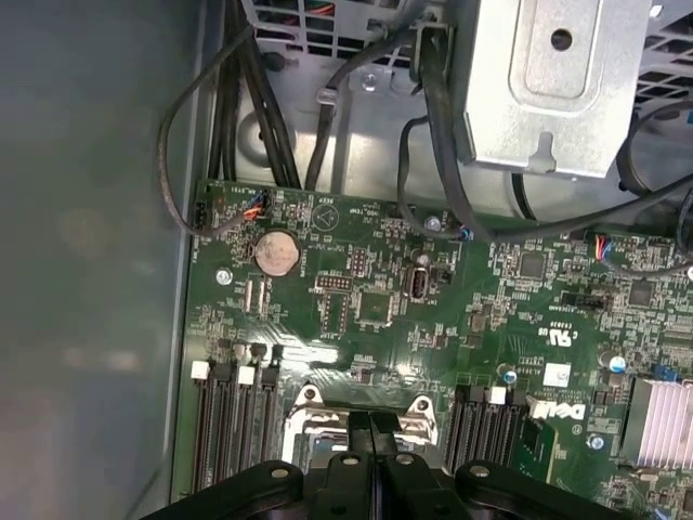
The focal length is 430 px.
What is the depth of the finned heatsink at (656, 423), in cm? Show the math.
Real size: about 4.5 cm
Edges: (655, 468), (658, 380)
Size in pixels = sqrt((658 - 655)^2 + (468 - 380)^2) = 88 px
Distance from the camera = focal length * real size / size in pixels = 430 * 4.5 / 88 = 22.0 cm
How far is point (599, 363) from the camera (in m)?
0.217
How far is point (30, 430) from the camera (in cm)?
10.1
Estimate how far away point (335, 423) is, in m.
0.199
